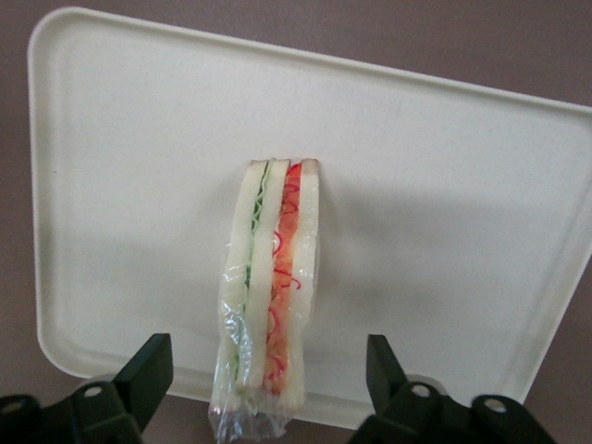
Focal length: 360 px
Where in the image can you see a sandwich? If it isn't there, say "skip". -> (273, 277)
Can you tell how far pixel (65, 156) is from the camera? (in mm) Just the number. -> 247
What is the distance between the camera and pixel (18, 212)? (in mm) Just the number. -> 261
